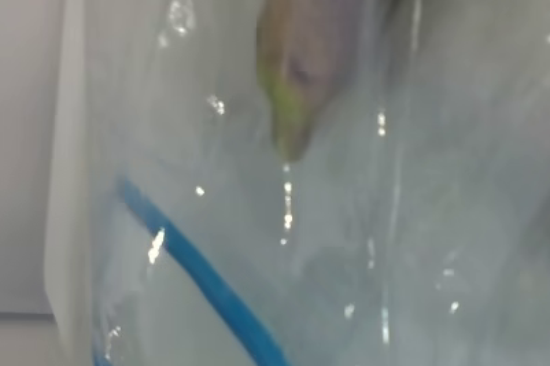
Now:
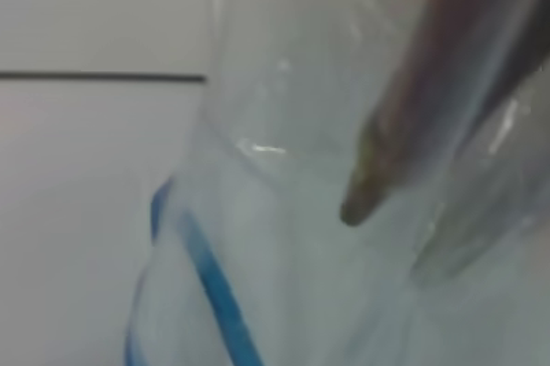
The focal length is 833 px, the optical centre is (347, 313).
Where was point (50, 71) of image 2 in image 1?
out of view
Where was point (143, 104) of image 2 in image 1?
out of view
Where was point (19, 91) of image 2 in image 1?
out of view
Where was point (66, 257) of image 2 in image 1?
out of view
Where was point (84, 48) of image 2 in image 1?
out of view
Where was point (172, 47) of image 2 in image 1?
out of view
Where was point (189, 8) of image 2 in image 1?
out of view
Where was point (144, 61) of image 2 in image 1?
out of view
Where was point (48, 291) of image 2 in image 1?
out of view
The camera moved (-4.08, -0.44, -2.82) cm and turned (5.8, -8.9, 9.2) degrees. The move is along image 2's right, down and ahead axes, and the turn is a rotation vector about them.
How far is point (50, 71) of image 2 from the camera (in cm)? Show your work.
Same point in image 1: out of view, so can't triangulate
Depth by eye ≈ 76.4 cm
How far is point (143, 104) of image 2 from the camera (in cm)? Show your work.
Same point in image 1: out of view, so can't triangulate
Depth by eye ≈ 79.8 cm
